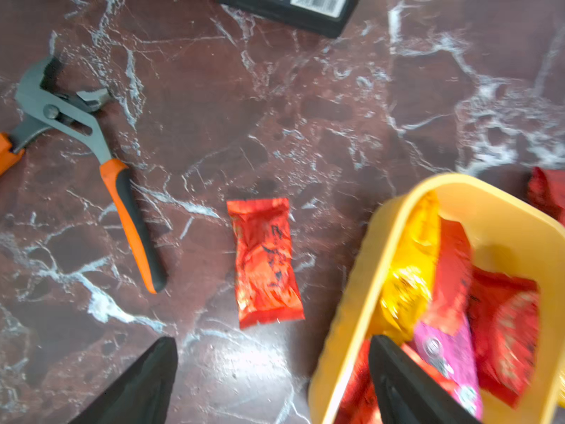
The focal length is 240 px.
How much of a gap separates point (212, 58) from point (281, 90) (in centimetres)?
7.0

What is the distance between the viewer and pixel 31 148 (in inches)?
7.66

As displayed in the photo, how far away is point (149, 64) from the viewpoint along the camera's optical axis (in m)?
0.211

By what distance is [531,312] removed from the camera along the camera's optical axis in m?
0.208

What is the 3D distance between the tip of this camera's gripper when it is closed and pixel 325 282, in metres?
0.144

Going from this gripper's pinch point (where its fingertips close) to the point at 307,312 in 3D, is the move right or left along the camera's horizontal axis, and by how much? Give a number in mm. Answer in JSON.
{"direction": "right", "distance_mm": 27}

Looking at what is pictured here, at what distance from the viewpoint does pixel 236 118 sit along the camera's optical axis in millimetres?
222

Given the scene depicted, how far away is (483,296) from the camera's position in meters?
0.221

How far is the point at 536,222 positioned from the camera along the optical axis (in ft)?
0.644

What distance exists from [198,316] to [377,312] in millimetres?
151

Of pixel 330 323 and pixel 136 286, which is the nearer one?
pixel 136 286

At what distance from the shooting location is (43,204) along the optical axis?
19.5 centimetres

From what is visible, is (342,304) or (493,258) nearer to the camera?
(342,304)

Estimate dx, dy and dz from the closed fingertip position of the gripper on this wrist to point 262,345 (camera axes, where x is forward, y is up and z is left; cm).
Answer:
(12.5, -6.6, 1.5)

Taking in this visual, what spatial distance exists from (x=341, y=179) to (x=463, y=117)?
0.148 meters

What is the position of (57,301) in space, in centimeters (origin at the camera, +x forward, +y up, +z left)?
(19.5, -7.2, 19.3)

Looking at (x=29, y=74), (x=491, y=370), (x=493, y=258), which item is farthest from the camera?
(x=493, y=258)

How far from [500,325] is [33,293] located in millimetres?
393

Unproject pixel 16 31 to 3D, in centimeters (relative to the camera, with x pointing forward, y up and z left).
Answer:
(19.5, 14.6, 23.1)

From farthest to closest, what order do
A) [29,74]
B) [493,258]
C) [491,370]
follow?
[493,258] > [491,370] > [29,74]

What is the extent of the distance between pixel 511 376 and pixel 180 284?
10.97 inches

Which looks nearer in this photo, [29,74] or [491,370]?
[29,74]

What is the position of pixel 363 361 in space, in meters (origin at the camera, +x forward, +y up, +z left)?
(0.199, -0.115, -0.066)

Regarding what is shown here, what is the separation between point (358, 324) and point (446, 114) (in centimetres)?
22.5

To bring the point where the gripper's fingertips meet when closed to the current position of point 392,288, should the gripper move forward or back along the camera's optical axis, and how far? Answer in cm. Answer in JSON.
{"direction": "forward", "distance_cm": 7.3}

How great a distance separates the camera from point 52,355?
0.634ft

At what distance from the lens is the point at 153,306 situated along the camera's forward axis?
20.7cm
